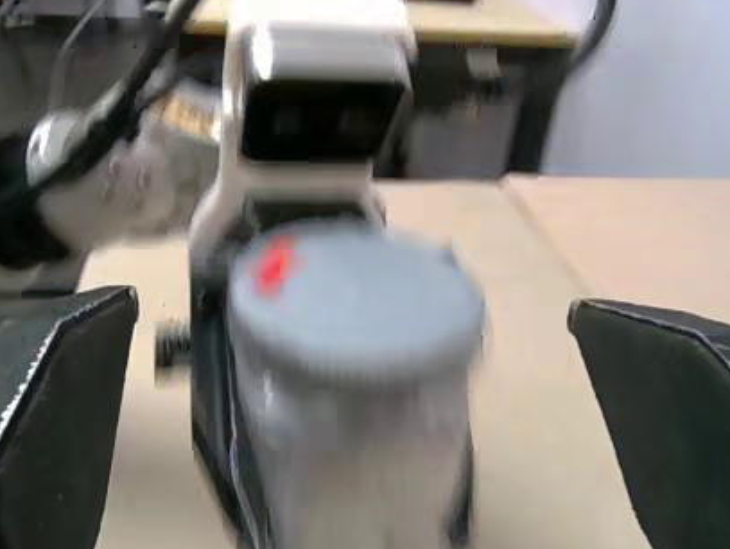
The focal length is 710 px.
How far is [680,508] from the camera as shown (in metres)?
0.083

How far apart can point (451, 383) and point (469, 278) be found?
2.4 cm

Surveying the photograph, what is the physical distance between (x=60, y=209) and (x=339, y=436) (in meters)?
0.204

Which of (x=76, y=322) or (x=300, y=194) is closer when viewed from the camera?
(x=76, y=322)

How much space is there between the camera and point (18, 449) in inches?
2.40

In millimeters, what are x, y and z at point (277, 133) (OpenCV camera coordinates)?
(-23, -37, 183)

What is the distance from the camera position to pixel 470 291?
13.5 centimetres

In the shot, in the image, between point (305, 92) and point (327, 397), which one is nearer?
point (327, 397)

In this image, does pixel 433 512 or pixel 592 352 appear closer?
pixel 592 352

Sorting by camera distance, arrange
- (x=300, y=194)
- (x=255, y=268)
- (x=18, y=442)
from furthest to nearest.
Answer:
(x=300, y=194)
(x=255, y=268)
(x=18, y=442)

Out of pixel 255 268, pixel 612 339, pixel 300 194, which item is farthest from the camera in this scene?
pixel 300 194

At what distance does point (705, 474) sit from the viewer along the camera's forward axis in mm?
79

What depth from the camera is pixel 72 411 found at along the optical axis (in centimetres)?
7.4

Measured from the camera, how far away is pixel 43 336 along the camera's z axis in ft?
0.241

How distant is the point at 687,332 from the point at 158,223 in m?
0.250

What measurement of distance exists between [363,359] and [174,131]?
0.183 metres

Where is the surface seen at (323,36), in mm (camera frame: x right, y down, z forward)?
(-10, -58, 172)

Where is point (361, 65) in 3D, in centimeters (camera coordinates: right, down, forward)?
(-0.1, -5.1, 17.2)

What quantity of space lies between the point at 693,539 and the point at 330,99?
0.128m

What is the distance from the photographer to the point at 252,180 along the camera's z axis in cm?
19.6

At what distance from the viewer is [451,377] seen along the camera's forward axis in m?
0.123

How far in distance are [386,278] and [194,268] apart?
3.33 inches

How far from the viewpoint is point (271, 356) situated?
117mm
